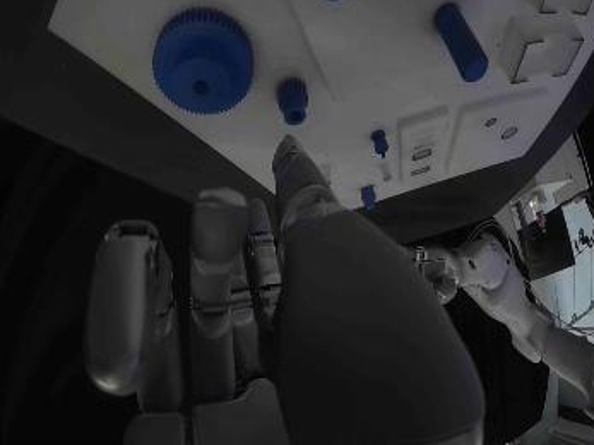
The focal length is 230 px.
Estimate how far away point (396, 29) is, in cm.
10.4
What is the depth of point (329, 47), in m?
0.11
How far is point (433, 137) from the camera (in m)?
0.21
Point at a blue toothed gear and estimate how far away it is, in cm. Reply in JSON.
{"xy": [202, 59], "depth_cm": 9.7}
